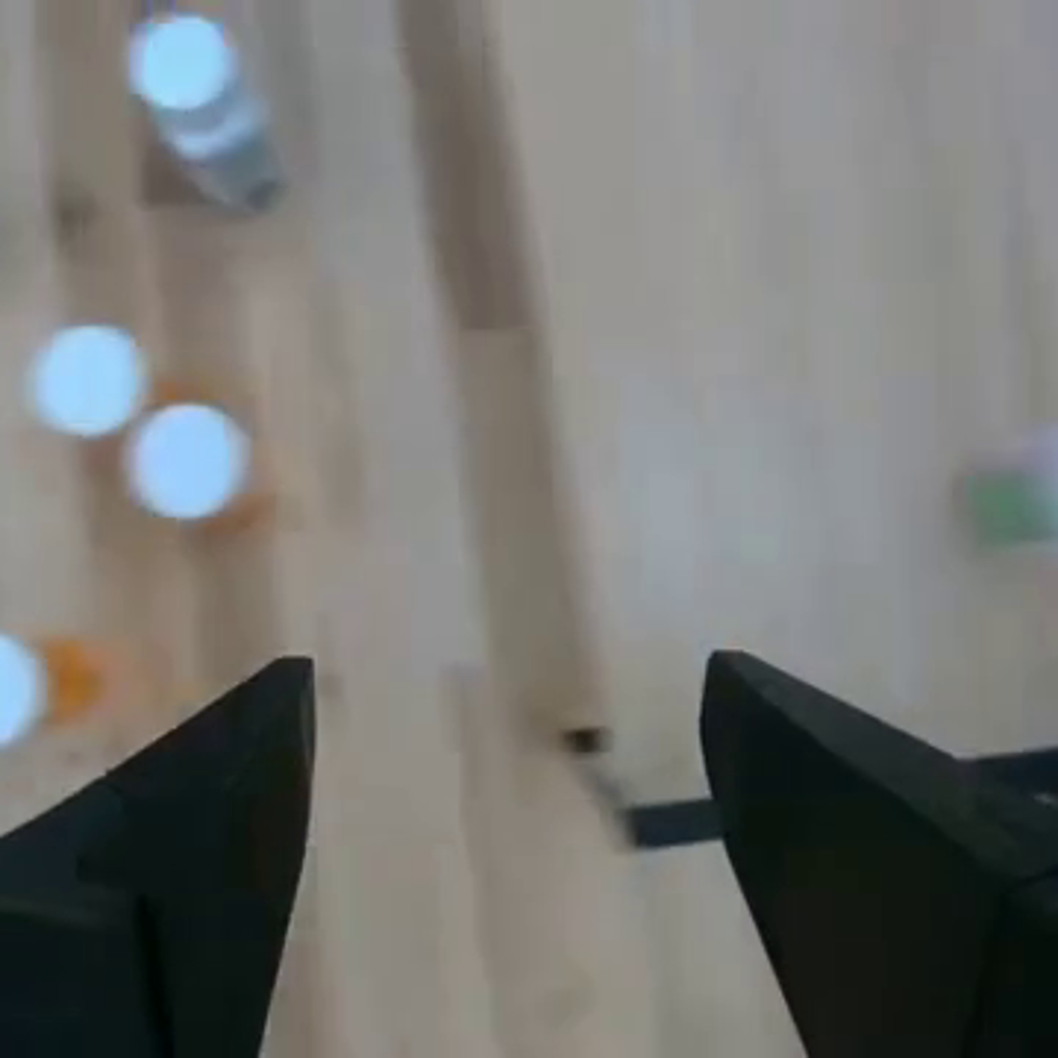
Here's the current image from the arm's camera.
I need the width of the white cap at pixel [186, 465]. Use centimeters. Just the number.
4.8
